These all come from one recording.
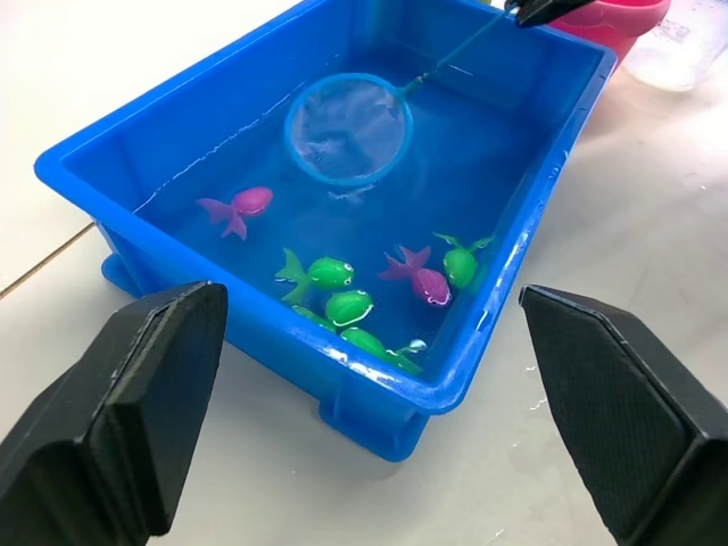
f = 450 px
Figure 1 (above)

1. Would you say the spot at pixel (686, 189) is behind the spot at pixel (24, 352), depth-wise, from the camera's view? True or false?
True
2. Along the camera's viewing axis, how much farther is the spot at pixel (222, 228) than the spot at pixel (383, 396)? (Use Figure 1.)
8.5cm
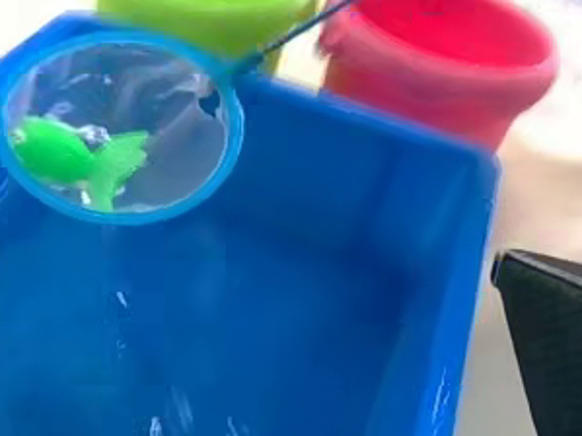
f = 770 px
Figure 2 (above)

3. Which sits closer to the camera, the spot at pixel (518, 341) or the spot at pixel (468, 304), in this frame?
The spot at pixel (518, 341)
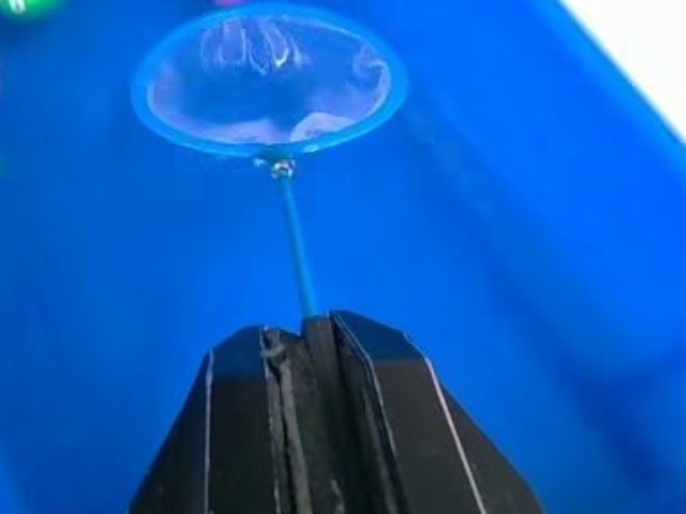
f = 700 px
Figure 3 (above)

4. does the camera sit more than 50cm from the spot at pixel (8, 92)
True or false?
False
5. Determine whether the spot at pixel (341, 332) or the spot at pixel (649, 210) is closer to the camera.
The spot at pixel (341, 332)
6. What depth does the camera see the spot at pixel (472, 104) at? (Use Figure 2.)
31.3cm
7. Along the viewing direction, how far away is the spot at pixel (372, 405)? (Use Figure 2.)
27.3cm
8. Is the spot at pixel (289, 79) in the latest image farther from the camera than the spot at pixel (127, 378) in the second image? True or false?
False
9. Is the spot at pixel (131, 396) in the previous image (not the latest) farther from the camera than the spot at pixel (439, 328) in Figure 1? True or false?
True
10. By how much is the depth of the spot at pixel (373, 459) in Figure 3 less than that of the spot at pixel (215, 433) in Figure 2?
18.3cm
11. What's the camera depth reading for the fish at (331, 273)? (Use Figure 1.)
22.1cm
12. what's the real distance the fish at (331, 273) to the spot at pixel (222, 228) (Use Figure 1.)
6.7cm
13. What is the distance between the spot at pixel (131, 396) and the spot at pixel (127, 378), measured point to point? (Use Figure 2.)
0.7cm
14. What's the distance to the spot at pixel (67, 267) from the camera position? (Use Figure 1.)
22.9cm
